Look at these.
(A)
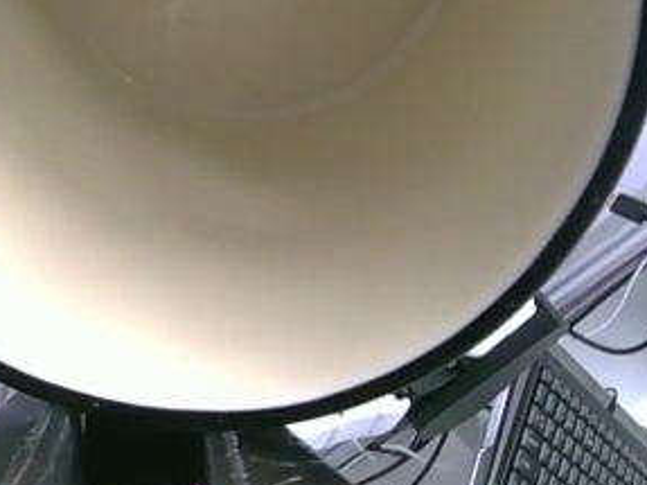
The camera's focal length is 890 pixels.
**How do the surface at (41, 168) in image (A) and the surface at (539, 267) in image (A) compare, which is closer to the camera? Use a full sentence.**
Weighing the surface at (41, 168) in image (A) against the surface at (539, 267) in image (A) for camera distance, the nearer is the surface at (539, 267) in image (A).

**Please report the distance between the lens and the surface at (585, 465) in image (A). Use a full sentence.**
The distance from the camera to the surface at (585, 465) in image (A) is 81.7 cm.

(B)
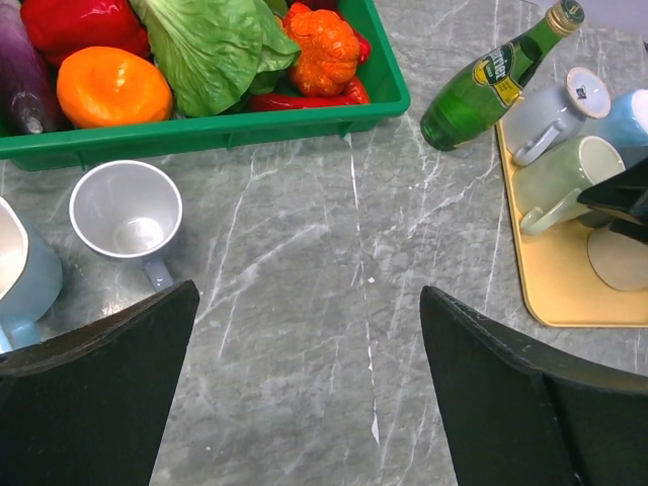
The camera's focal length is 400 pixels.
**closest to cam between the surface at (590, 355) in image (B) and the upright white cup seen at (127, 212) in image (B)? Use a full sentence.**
Between the surface at (590, 355) in image (B) and the upright white cup seen at (127, 212) in image (B), the lens is nearest to the upright white cup seen at (127, 212) in image (B).

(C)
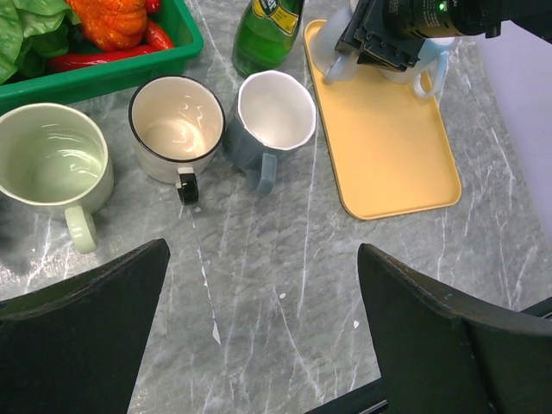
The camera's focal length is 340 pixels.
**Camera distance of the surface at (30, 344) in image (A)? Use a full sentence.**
Relative to the camera, the surface at (30, 344) in image (A) sits at a depth of 9.8 cm.

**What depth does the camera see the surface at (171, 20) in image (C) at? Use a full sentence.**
Relative to the camera, the surface at (171, 20) in image (C) sits at a depth of 38.9 cm.

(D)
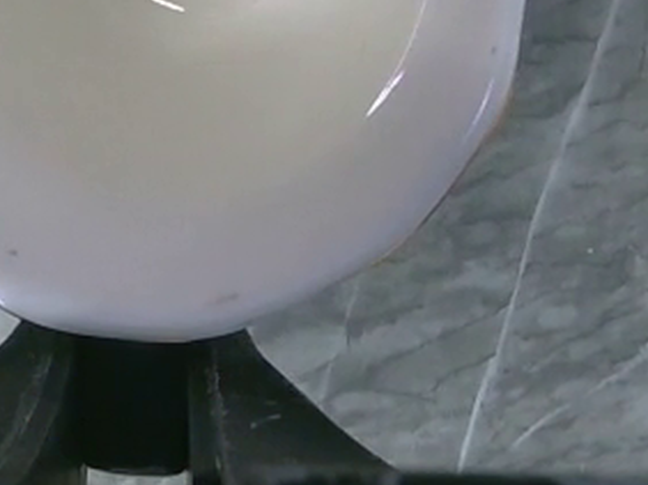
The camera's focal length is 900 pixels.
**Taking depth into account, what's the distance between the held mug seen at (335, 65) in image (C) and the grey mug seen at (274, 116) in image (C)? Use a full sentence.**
As the crow flies, the held mug seen at (335, 65) in image (C) to the grey mug seen at (274, 116) in image (C) is 15.4 cm.

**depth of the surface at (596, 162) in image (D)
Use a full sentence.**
The surface at (596, 162) in image (D) is at a depth of 22.8 cm.

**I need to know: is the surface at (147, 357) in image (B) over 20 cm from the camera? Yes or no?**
No

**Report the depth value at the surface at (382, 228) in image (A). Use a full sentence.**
The range from the camera to the surface at (382, 228) in image (A) is 11.9 cm.

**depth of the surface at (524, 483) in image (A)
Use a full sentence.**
The surface at (524, 483) in image (A) lies at roughly 74.5 cm from the camera.

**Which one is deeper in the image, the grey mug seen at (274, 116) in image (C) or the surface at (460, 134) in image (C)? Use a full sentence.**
Of the surface at (460, 134) in image (C) and the grey mug seen at (274, 116) in image (C), the one with the larger depth is the surface at (460, 134) in image (C).

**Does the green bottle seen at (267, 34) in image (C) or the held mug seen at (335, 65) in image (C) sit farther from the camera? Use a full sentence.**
Of the two, the green bottle seen at (267, 34) in image (C) and the held mug seen at (335, 65) in image (C), the farther is the held mug.

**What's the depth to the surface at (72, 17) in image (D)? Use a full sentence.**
Looking through the camera, the surface at (72, 17) in image (D) is about 10.7 cm away.

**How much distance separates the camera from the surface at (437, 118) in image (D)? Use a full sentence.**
Measured from the camera, the surface at (437, 118) in image (D) is 10.1 cm away.

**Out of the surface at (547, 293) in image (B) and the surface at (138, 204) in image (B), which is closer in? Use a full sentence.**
The surface at (547, 293) in image (B) and the surface at (138, 204) in image (B) differ in depth, and the closer of them is the surface at (138, 204) in image (B).

